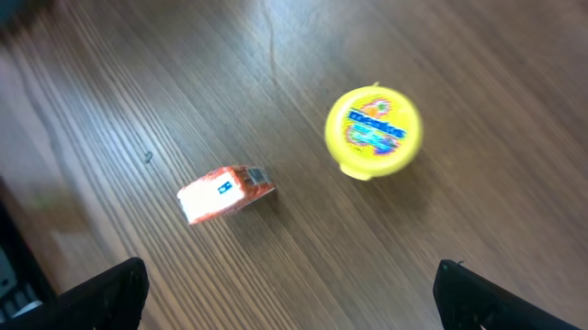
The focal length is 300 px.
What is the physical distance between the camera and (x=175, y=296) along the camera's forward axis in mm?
307

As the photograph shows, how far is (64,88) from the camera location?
339 mm

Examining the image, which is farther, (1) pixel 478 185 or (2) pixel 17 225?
(2) pixel 17 225

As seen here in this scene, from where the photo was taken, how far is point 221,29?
0.978 feet

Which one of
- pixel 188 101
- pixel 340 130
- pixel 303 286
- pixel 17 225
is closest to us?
pixel 340 130

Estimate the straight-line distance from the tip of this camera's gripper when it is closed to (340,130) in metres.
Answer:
0.103

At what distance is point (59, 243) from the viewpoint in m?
0.340

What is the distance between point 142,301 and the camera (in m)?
0.093

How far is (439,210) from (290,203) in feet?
0.428

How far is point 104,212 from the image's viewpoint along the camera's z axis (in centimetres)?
32.7

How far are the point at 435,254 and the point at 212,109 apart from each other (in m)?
0.247

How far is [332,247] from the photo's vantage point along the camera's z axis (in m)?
0.273

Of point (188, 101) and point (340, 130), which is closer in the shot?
point (340, 130)

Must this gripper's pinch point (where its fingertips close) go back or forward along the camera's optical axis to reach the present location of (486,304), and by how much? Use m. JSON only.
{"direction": "back", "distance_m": 0.025}

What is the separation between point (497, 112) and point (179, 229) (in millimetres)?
313

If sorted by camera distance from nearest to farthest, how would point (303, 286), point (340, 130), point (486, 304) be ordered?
1. point (486, 304)
2. point (340, 130)
3. point (303, 286)

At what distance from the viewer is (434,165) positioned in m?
0.255

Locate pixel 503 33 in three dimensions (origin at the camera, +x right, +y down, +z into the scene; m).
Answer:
(0.176, -0.109, 0.245)

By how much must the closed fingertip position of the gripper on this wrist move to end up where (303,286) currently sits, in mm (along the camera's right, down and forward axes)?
(12, 80, 184)

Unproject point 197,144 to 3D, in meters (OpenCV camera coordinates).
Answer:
(-0.096, -0.020, 0.303)

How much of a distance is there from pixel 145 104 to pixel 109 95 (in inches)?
1.87

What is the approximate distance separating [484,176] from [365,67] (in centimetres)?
13.8

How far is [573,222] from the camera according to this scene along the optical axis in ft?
0.767

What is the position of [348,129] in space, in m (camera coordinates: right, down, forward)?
(0.034, -0.020, 0.175)

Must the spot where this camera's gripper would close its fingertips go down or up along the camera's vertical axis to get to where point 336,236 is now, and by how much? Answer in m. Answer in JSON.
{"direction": "down", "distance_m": 0.032}

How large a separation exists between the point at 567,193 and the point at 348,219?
173mm
